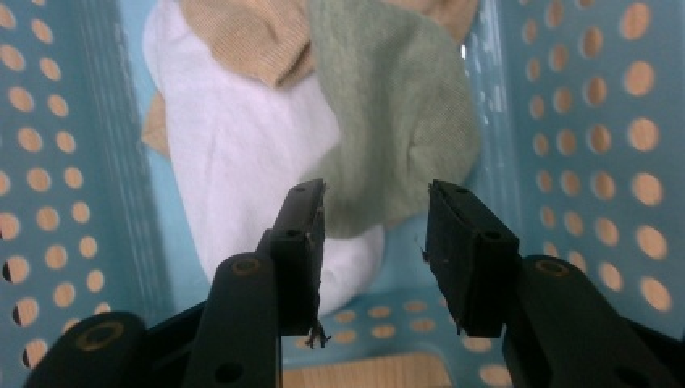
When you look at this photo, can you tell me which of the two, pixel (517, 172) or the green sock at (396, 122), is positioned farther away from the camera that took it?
pixel (517, 172)
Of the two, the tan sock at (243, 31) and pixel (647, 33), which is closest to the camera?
pixel (647, 33)
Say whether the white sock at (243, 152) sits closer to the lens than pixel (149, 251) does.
yes
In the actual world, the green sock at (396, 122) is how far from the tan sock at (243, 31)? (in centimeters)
7.0 cm
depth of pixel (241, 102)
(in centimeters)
14.1 cm
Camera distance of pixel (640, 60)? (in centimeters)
9.3 cm
